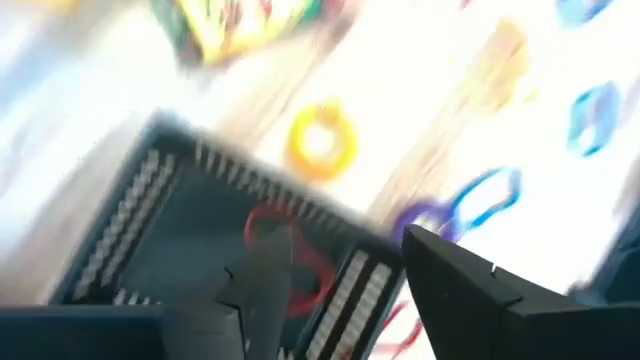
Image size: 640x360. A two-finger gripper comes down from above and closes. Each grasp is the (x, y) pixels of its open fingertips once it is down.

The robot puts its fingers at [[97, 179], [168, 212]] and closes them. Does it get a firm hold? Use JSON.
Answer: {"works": true}

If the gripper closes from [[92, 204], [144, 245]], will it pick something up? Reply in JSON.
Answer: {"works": true}

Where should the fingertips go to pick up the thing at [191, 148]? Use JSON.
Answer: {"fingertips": [[99, 188], [158, 223]]}

